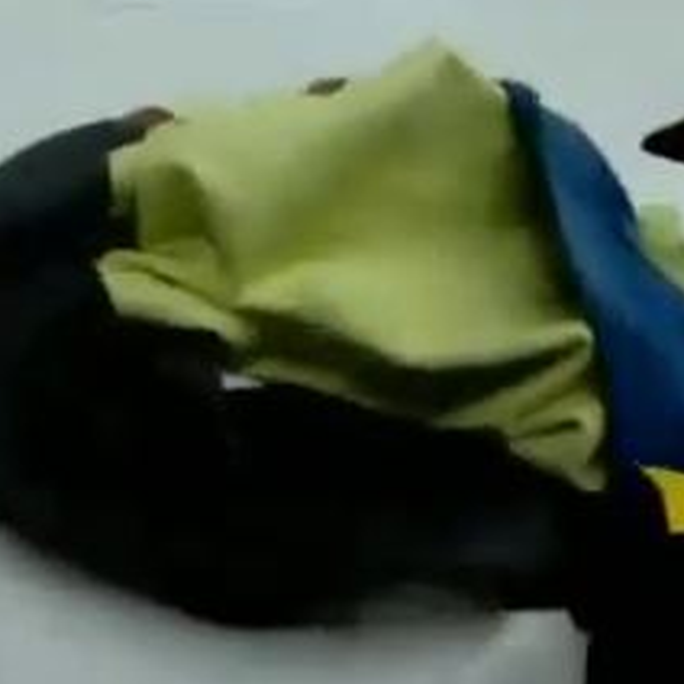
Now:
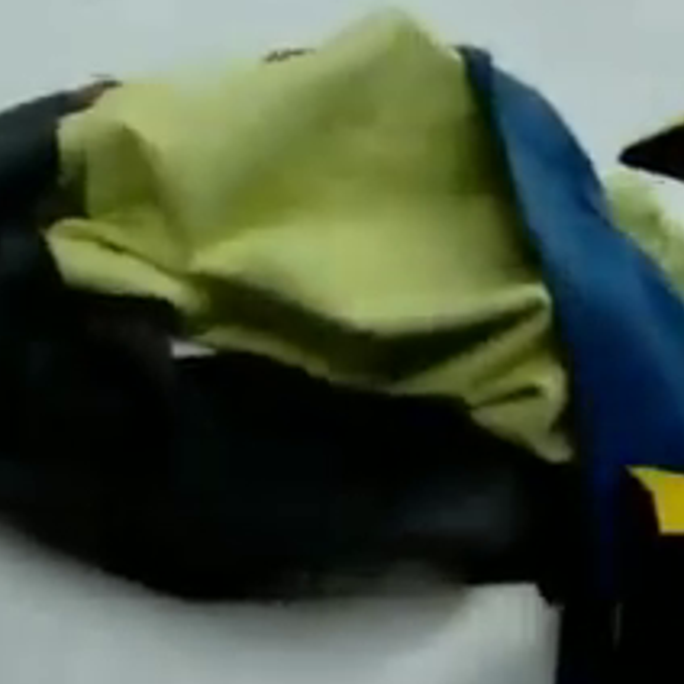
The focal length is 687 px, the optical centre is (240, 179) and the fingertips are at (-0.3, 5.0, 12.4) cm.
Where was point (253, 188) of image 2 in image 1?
[301, 223]
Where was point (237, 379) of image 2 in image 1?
[280, 409]
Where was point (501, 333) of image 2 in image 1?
[543, 370]
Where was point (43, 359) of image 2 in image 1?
[83, 388]
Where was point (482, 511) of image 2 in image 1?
[517, 540]
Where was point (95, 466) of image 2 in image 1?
[146, 497]
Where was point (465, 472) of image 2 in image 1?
[503, 503]
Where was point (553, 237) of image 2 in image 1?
[593, 273]
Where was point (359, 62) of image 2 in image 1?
[403, 98]
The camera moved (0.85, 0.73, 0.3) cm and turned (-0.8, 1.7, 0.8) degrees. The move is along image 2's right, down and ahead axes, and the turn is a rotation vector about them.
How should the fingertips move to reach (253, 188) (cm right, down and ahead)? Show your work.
In image 1: (301, 223)
Lens distortion: small
Without the rotation = (301, 223) rotated by (0.8, -1.7, -0.8) degrees = (281, 213)
Disparity in x = 281 - 253 = 28 px
Pixels from centre = 281 - 240 = 41 px
Depth = (focal length × move right - pixels from centre × move ahead) / disparity = (687 × 0.85 - 41 × 0.3) / 28 = (583.95 - 12.3) / 28 = 571.65 / 28 = 20.4 cm
Right of the camera = (x - centre x) × depth / focal length = (253 - 240) × 20.4 / 687 = 0.4 cm
Down from the camera = (y - centre y) × depth / focal length = (188 - 179) × 20.4 / 687 = 0.3 cm
Offset = (right, down, depth) - fingertips = (0.4, 0.3, 20.4) - (-0.3, 5.0, 12.4) = (0.7, -4.7, 8.0) cm
Would closing now pinch that exact spot? no
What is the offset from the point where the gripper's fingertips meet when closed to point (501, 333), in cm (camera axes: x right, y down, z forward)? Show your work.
In image 1: (543, 370)
Lens distortion: too large to triangulate
Estimated depth ≈ 17.1 cm
Right of the camera ≈ 7.0 cm
Down from the camera ≈ 4.1 cm
Offset = (right, down, depth) - fingertips = (7.0, 4.1, 17.1) - (-0.3, 5.0, 12.4) = (7.3, -0.9, 4.7) cm
Would closing now pinch that exact spot? no
